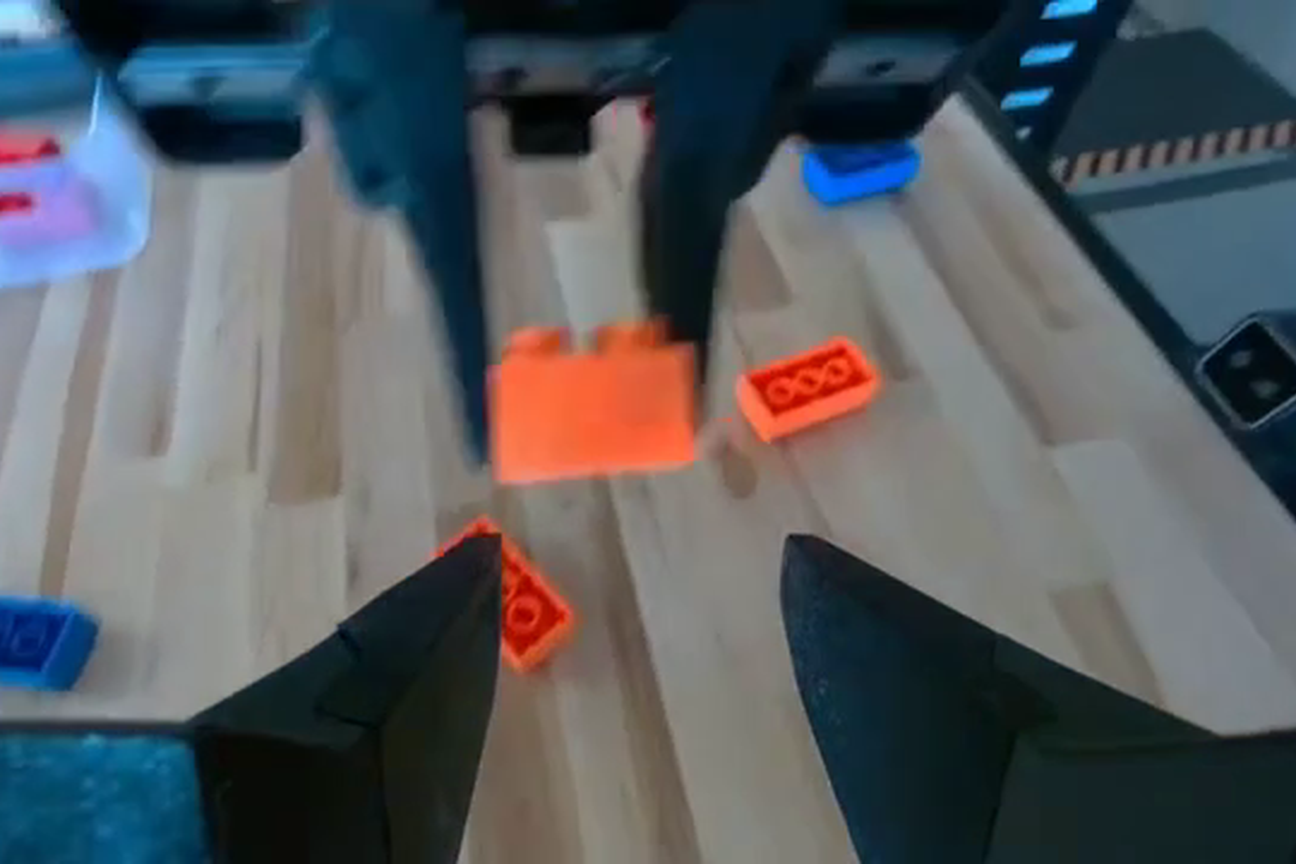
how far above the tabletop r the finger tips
The drop is 9.3 in.

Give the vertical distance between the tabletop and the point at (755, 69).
Its height is 10.1 in.

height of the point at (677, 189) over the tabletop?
It's 9.6 in up.

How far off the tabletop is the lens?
The camera is at 13.3 in.

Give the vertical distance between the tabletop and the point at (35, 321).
It's 0.0 in up.

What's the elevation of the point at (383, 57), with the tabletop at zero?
Its height is 10.4 in.

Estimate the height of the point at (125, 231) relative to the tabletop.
Its height is 0.6 in.

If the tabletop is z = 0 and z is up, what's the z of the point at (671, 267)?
Its height is 9.2 in.

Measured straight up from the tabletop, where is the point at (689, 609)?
Its height is 0.0 in.

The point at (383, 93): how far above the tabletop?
Its height is 10.2 in.

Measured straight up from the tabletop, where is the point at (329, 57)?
It's 10.3 in up.

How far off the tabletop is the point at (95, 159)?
Its height is 2.6 in.

